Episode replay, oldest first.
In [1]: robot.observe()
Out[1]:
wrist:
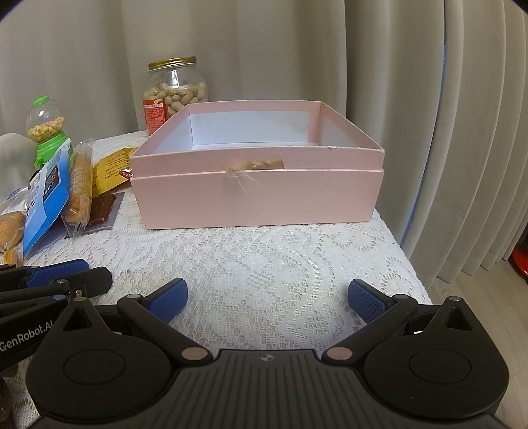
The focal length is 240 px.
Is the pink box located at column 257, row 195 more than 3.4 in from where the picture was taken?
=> yes
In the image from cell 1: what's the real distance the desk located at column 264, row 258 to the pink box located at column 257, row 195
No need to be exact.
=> ~2 in
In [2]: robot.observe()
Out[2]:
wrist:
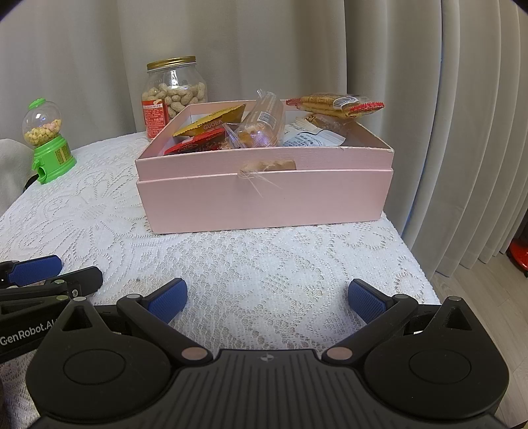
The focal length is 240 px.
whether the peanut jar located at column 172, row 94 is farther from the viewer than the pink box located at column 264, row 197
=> yes
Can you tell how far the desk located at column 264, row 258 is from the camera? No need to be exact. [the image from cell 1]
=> 7 in or so.
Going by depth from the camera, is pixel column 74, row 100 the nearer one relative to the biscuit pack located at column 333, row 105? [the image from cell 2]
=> no
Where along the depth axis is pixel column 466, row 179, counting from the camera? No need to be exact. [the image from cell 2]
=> I'd estimate 18 in.
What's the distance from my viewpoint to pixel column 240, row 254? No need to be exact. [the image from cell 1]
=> Looks like 7 in.
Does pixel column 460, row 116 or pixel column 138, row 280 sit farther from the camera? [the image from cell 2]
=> Pixel column 460, row 116 is farther.
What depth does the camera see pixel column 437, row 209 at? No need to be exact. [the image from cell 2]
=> Close to 21 in.
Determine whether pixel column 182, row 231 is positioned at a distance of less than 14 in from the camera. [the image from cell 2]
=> yes
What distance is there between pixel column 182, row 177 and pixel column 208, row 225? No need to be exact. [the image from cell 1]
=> It comes to 2 in.
